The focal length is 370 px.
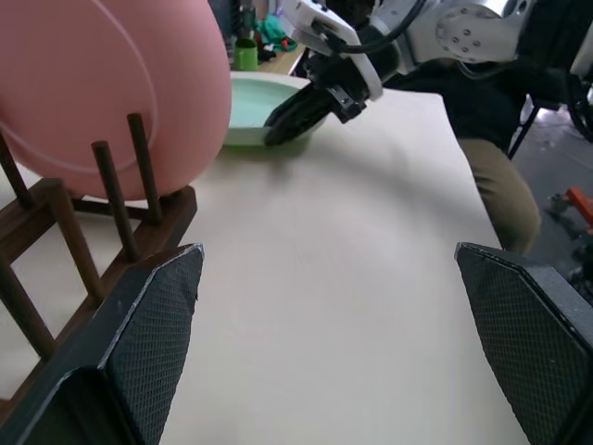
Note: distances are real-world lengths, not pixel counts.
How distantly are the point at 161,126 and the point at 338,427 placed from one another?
0.626ft

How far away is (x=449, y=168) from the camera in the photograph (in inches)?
15.56

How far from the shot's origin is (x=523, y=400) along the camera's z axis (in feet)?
0.236

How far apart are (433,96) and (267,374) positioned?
0.538m

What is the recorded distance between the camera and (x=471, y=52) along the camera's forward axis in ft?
1.066

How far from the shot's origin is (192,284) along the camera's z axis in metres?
0.093

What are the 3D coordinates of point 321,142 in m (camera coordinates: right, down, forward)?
(0.030, -0.095, 0.416)

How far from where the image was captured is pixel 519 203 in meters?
0.813

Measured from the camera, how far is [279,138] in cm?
36.7

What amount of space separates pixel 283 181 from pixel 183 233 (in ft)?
0.370

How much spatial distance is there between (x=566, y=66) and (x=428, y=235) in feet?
0.569

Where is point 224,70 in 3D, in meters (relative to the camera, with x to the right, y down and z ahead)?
(-0.041, -0.091, 0.215)

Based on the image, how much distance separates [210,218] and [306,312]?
0.380 ft

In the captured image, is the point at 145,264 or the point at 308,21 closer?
the point at 145,264

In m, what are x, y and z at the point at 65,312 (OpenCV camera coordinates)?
(-0.133, 0.051, 0.212)

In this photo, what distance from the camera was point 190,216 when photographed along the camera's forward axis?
284 millimetres

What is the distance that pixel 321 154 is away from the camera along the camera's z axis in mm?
394

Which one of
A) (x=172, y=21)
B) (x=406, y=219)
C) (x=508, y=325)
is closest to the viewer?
(x=508, y=325)

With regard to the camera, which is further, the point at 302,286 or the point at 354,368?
the point at 302,286

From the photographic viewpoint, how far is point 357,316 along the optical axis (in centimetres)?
22.6

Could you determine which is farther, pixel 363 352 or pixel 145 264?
pixel 363 352

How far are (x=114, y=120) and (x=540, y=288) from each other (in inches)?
9.21

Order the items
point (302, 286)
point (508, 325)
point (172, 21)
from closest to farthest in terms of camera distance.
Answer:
1. point (508, 325)
2. point (172, 21)
3. point (302, 286)
